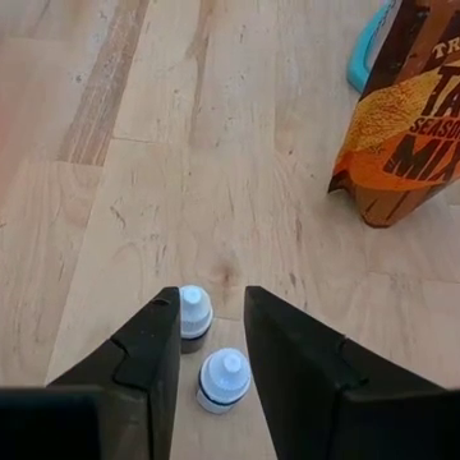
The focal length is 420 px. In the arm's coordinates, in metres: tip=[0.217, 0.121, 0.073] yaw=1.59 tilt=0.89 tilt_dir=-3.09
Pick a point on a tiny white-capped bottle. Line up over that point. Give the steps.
Tiny white-capped bottle: pixel (225, 378)
Where the gripper would land: (206, 348)
Offset right in the picture ≈ 0.006 m
Offset up in the picture ≈ -0.011 m
Picture right, in the arm's axes = (cos(yaw), sin(yaw)) = (cos(1.59), sin(1.59)) = (-0.019, 1.000)
Picture up, in the arm's axes = (-sin(yaw), cos(yaw)) = (-1.000, -0.019)
Move = offset right × picture right + offset up × picture up = 0.006 × (-0.019, 1.000) + (-0.011) × (-1.000, -0.019) = (0.011, 0.006) m
Goal = tip + move = (0.217, 0.121) + (0.011, 0.006) = (0.228, 0.127) m
Distance to move = √(0.011² + 0.006²) = 0.013 m
Lined up to begin with (within 0.02 m)? 0.013 < 0.02, so yes
